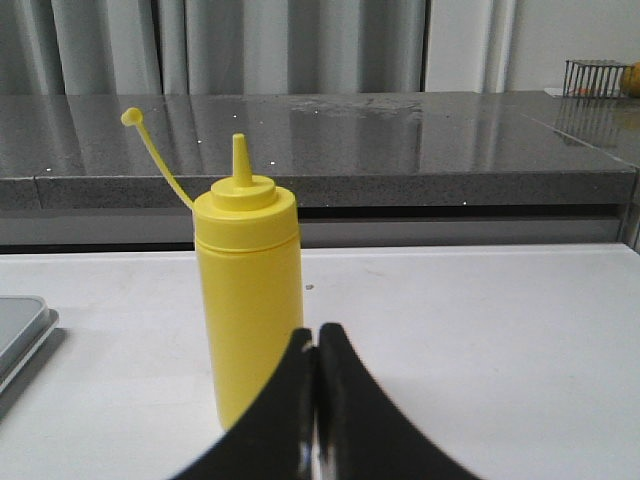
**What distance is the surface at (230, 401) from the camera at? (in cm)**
32

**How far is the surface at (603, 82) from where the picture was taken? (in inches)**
38

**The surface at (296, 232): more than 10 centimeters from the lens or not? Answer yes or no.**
Yes.

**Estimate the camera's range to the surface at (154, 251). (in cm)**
59

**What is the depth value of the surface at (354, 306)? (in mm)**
468

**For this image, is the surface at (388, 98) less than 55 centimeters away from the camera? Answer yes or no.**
No.

